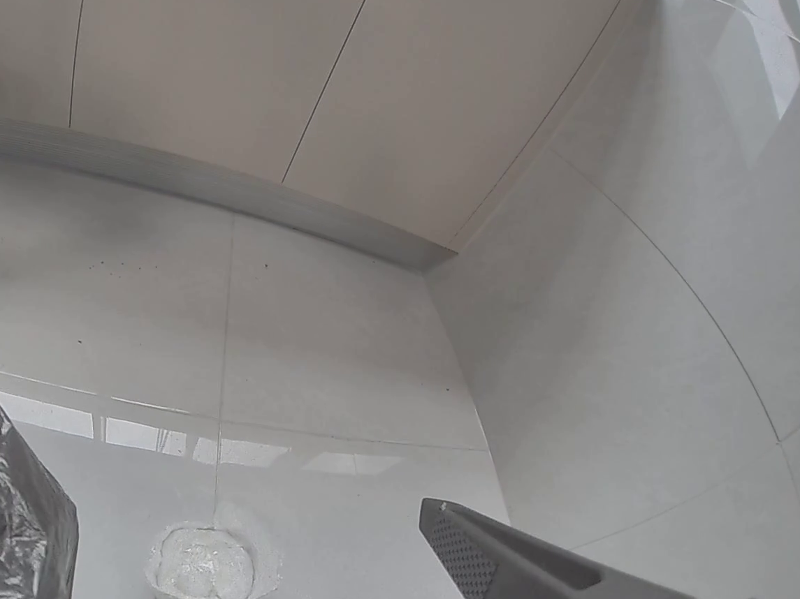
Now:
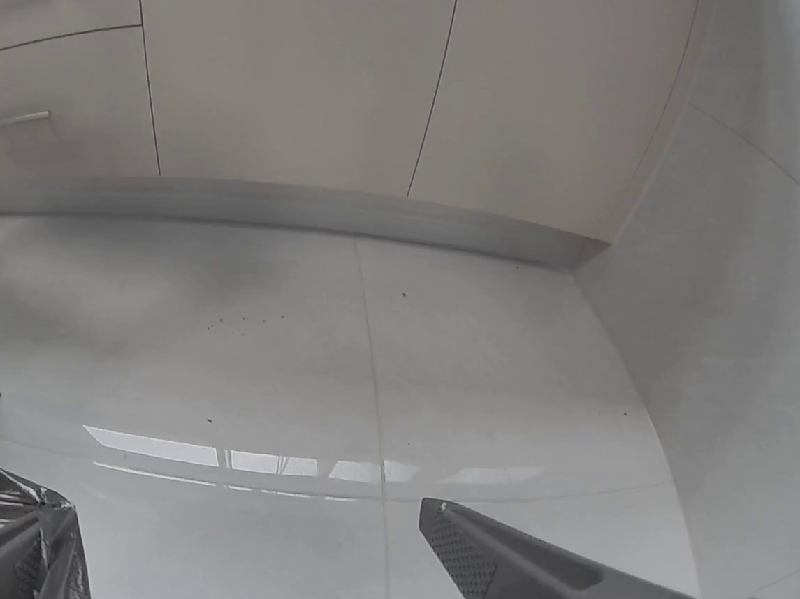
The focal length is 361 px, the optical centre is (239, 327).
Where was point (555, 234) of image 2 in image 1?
[410, 239]
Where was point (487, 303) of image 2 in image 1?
[338, 284]
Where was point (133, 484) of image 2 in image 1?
[6, 387]
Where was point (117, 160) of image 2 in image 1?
[34, 108]
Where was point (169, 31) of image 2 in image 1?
[105, 3]
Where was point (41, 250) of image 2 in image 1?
out of view
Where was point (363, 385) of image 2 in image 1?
[215, 330]
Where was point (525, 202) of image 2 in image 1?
[383, 206]
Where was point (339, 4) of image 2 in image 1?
[252, 12]
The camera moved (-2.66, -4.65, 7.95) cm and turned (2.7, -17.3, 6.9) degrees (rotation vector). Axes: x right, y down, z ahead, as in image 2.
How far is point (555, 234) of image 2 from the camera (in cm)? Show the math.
Same point in image 1: (410, 239)
Lens distortion: too large to triangulate
Depth by eye ≈ 51.8 cm
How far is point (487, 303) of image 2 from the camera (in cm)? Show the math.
Same point in image 1: (338, 284)
Lens distortion: too large to triangulate
Depth by eye ≈ 51.0 cm
